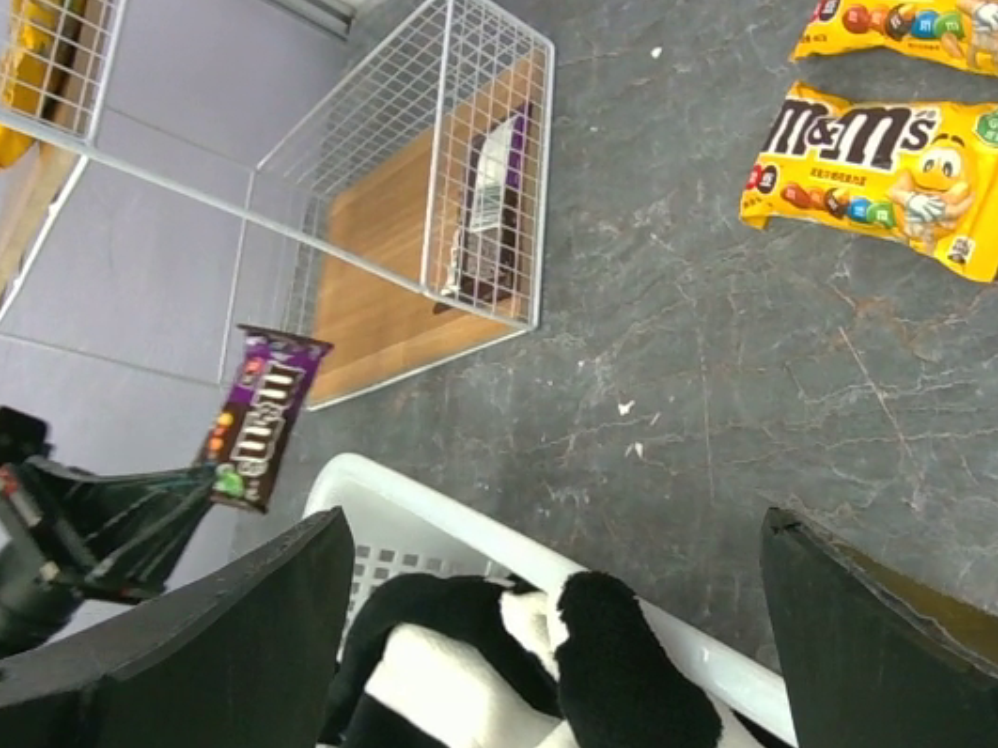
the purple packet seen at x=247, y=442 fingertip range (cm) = 38
